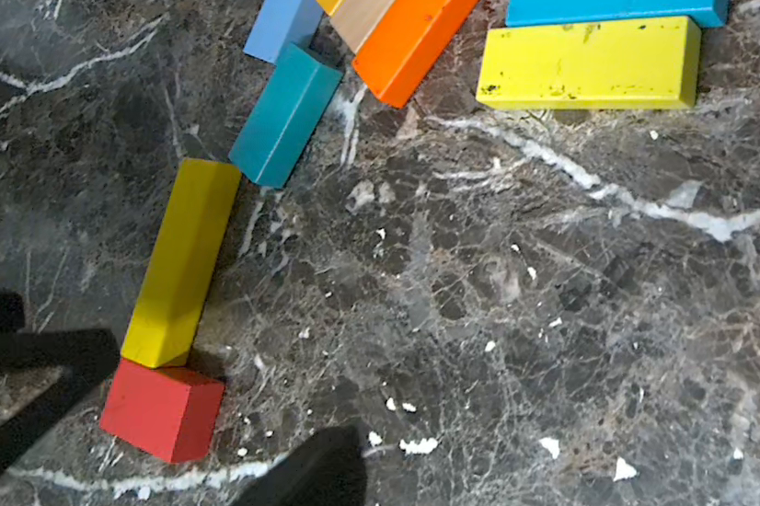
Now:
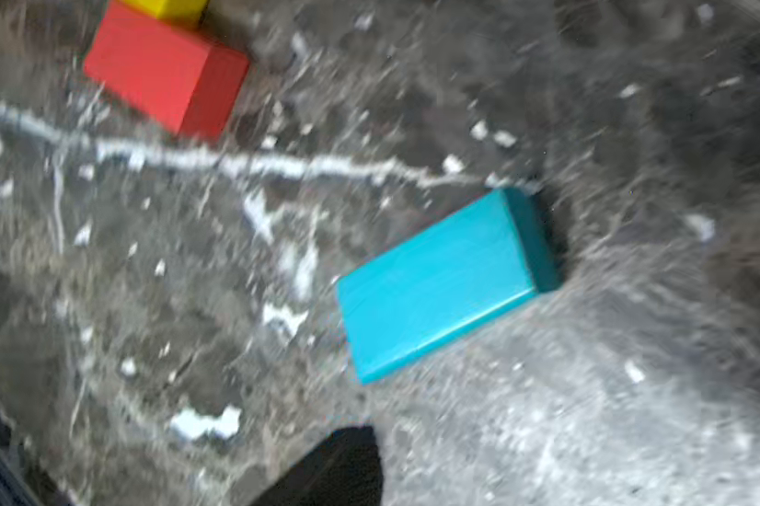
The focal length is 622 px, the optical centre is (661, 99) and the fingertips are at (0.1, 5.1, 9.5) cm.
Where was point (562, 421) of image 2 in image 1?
out of view
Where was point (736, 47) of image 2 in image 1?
[555, 295]
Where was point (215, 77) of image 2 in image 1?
[199, 406]
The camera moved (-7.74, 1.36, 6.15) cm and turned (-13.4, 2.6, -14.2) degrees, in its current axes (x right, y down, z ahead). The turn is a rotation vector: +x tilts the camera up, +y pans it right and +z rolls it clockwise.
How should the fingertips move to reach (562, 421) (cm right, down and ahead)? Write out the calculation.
Match in image 1: out of view, so can't triangulate
Estimated depth ≈ 16.8 cm
Right of the camera ≈ -2.7 cm
Down from the camera ≈ 8.1 cm
Offset = (right, down, depth) − fingertips = (-2.7, 8.1, 16.8) − (0.1, 5.1, 9.5) = (-2.8, 3.0, 7.3) cm
If I closed now, would that point be between the fingertips? no
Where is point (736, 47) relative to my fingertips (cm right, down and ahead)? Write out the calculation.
Match in image 1: (555, 295)
Lens distortion: small
Corrected for the turn = (555, 295) rotated by (13.4, -2.6, 14.2) degrees = (505, 112)
Disparity in x = 505 − 736 = -231 px
Pixels from centre = 505 − 661 = -156 px
Depth = (focal length × move right − pixels from centre × move ahead) ÷ disparity = (622 × (-7.74) − (-156) × 6.15) ÷ (-231) = (-4814.28 − (-959.4)) ÷ (-231) = -3854.88 ÷ (-231) = 16.7 cm
Right of the camera = (x − centre x) × depth ÷ focal length = (736 − 661) × 16.7 ÷ 622 = 2.0 cm
Down from the camera = (y − centre y) × depth ÷ focal length = (47 − 99) × 16.7 ÷ 622 = -1.4 cm
Offset = (right, down, depth) − fingertips = (2.0, -1.4, 16.7) − (0.1, 5.1, 9.5) = (1.9, -6.5, 7.2) cm
If I closed now, would that point be between the fingertips? no
